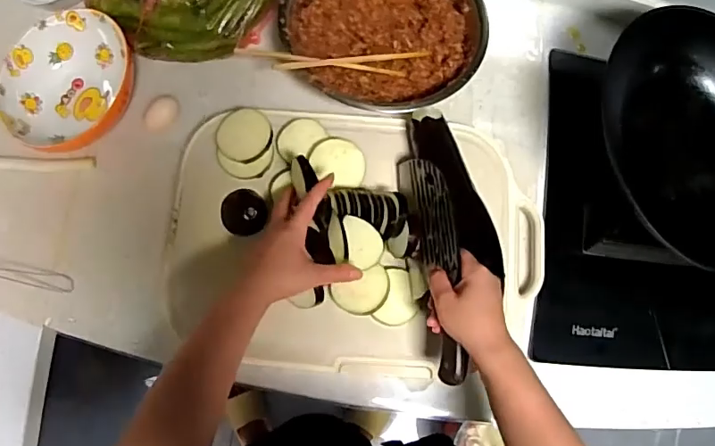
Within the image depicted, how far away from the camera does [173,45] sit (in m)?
0.648

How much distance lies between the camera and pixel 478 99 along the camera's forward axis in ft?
2.344

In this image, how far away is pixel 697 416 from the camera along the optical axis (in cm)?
64.9

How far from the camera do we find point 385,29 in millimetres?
706

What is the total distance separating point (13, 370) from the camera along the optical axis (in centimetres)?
61.4

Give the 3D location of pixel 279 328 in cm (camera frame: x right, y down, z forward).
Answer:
(-9.1, 12.7, 64.4)

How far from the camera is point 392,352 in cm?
62.4

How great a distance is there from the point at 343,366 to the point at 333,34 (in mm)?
428

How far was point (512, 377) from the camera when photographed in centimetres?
46.2

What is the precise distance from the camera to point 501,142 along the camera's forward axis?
27.56 inches

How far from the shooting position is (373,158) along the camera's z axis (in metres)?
0.678

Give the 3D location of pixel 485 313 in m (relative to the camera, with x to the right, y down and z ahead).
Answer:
(0.120, 0.086, 0.504)

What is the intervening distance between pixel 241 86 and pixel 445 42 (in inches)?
10.95

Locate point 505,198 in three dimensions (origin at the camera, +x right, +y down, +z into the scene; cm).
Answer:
(18.3, -2.7, 66.3)
